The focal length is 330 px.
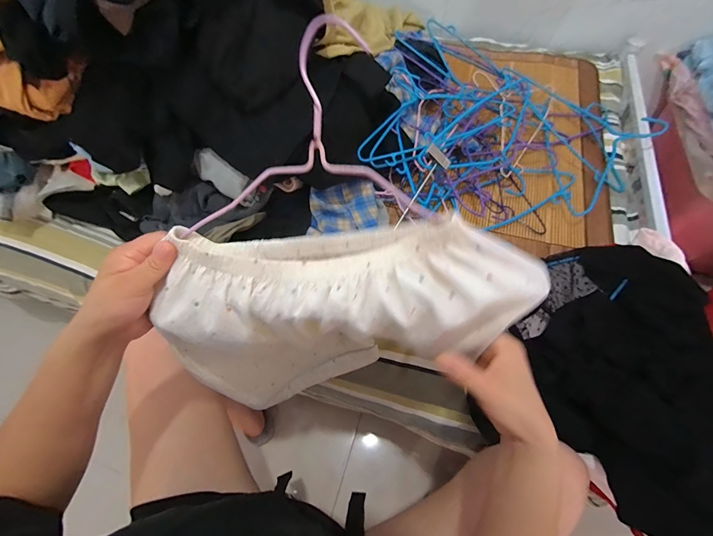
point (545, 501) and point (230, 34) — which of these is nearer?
point (545, 501)

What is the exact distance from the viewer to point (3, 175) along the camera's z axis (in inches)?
26.89

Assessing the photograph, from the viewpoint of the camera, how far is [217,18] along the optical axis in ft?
1.611

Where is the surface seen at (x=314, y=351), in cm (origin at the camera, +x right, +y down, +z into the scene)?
(-7.3, 14.4, 56.9)

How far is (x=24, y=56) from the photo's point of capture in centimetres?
50.4

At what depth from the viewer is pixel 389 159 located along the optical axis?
681 mm

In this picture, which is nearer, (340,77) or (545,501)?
(545,501)

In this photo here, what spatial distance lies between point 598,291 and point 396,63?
0.683 m

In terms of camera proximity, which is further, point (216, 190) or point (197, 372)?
point (216, 190)

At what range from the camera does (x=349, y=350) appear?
574 mm

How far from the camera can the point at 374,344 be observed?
570 millimetres

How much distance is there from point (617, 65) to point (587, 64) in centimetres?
8.6

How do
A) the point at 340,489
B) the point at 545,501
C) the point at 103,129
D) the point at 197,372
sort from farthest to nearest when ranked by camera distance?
the point at 340,489, the point at 103,129, the point at 197,372, the point at 545,501

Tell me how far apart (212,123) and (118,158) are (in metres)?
0.196

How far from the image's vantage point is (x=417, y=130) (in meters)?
0.784

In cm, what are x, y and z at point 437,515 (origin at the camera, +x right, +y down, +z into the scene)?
(11.7, 35.9, 47.7)

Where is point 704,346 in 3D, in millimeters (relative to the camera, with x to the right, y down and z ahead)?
(526, 119, 497)

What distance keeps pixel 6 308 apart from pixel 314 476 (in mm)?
1429

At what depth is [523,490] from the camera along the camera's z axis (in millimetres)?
296

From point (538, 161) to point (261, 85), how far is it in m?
0.697

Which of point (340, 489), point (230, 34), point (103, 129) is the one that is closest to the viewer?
point (230, 34)

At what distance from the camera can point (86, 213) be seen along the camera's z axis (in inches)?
29.16

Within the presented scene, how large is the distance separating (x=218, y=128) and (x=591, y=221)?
81.3 cm
